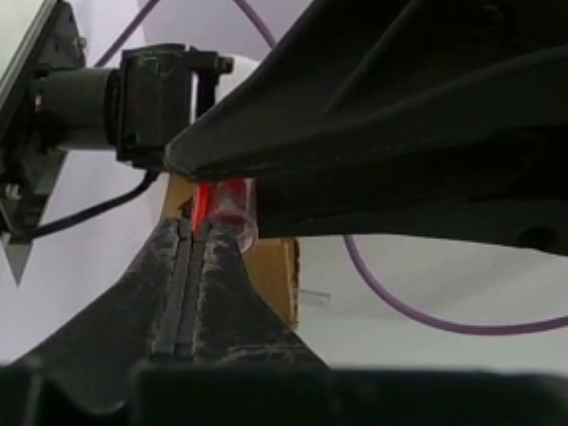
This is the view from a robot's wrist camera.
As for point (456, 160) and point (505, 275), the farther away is point (505, 275).
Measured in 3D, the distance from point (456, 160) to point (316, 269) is 95 centimeters.
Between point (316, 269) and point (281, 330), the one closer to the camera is point (281, 330).
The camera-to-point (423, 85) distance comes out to 17 centimeters.
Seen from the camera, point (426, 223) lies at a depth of 18 centimeters.
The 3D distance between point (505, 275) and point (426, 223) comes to 92 centimeters.
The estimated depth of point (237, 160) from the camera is 16 centimeters.
